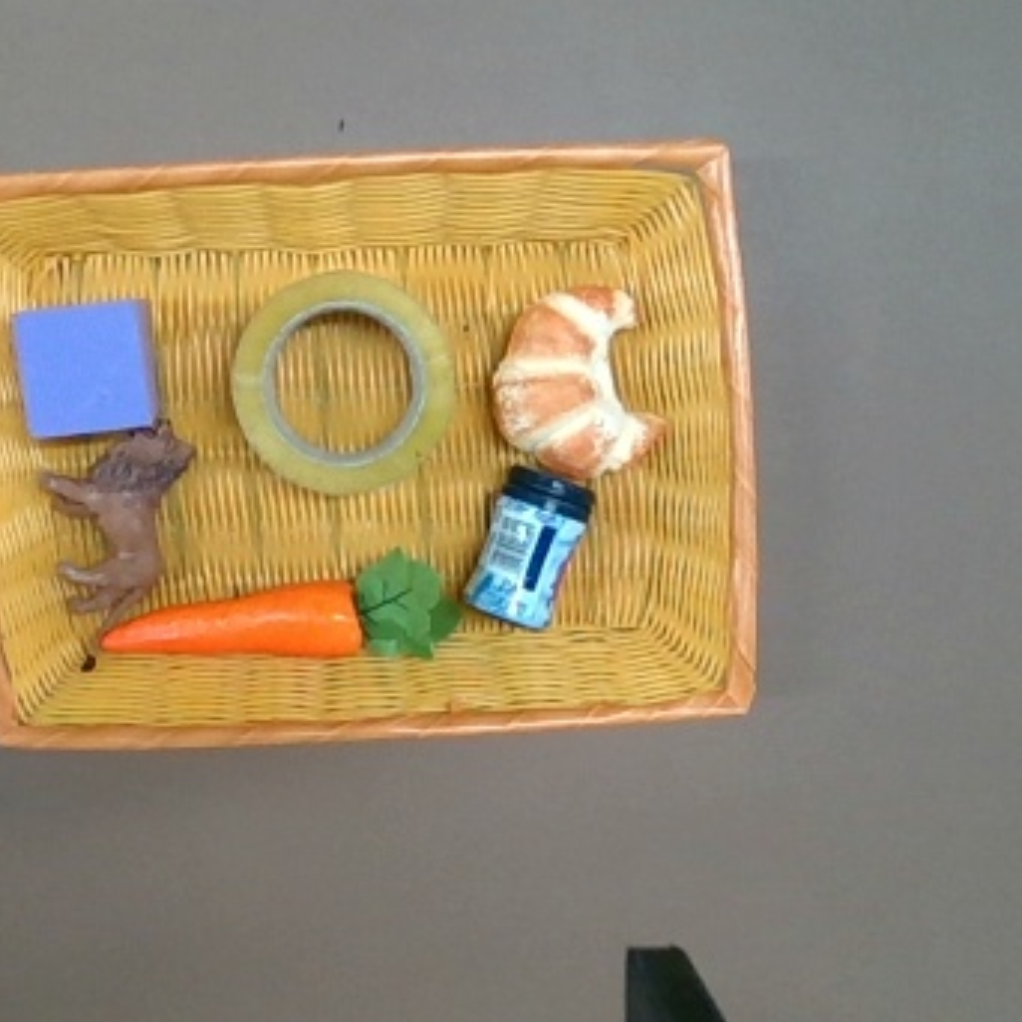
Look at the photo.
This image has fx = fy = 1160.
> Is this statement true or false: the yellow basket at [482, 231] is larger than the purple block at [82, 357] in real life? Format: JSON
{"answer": "true"}
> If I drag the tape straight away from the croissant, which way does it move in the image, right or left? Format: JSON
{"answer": "left"}
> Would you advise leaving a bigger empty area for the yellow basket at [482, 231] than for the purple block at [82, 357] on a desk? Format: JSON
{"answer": "yes"}
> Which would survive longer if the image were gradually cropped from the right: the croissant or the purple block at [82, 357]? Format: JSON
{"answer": "the purple block"}
